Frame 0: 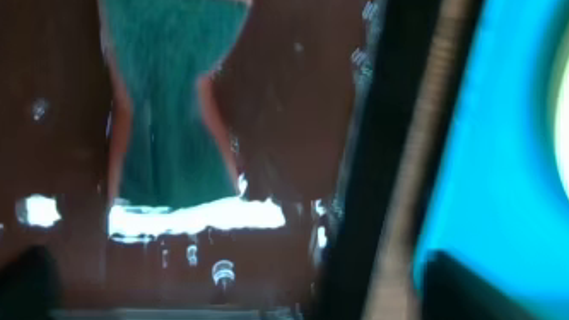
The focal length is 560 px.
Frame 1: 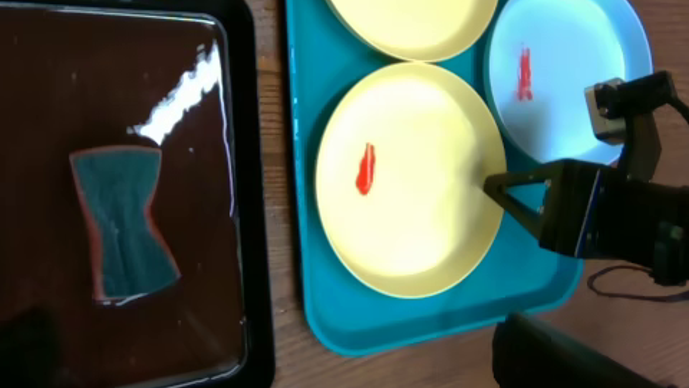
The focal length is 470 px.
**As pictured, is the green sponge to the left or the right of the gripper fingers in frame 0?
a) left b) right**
a)

